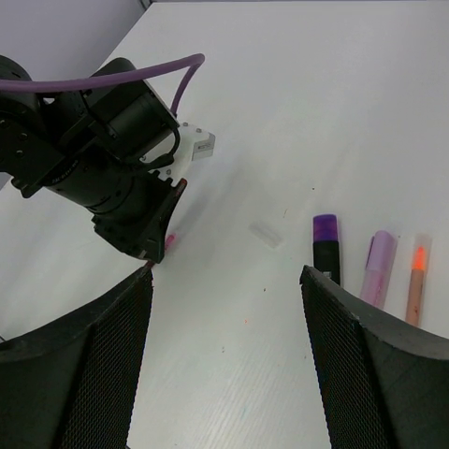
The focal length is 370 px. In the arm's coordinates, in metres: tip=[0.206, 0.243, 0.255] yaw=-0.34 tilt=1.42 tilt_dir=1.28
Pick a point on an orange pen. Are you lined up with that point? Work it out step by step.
Orange pen: at (422, 240)
Going straight down, the gripper lands at: (313, 373)
Error right in the image ≈ 0.126 m
Error up in the image ≈ 0.119 m
Image right, in the arm's axes = (cos(yaw), sin(yaw)) = (cos(-0.34), sin(-0.34)) = (0.943, -0.333)
Image up, in the arm's axes = (-sin(yaw), cos(yaw)) = (0.333, 0.943)
Move = error right × image right + error up × image up = 0.126 × (0.943, -0.333) + 0.119 × (0.333, 0.943) = (0.158, 0.070) m
New position = tip + move = (0.206, 0.243) + (0.158, 0.070) = (0.364, 0.313) m
Length of the move = √(0.158² + 0.070²) = 0.173 m
Lined up (within 0.02 m)? 0.173 ≥ 0.02, so no
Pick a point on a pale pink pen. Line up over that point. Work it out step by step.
Pale pink pen: at (380, 259)
Going straight down, the gripper lands at: (313, 373)
Error right in the image ≈ 0.080 m
Error up in the image ≈ 0.097 m
Image right, in the arm's axes = (cos(yaw), sin(yaw)) = (cos(-0.34), sin(-0.34)) = (0.943, -0.333)
Image up, in the arm's axes = (-sin(yaw), cos(yaw)) = (0.333, 0.943)
Move = error right × image right + error up × image up = 0.080 × (0.943, -0.333) + 0.097 × (0.333, 0.943) = (0.108, 0.065) m
New position = tip + move = (0.206, 0.243) + (0.108, 0.065) = (0.314, 0.308) m
Length of the move = √(0.108² + 0.065²) = 0.126 m
Lined up to begin with (within 0.02 m)? 0.126 ≥ 0.02, so no
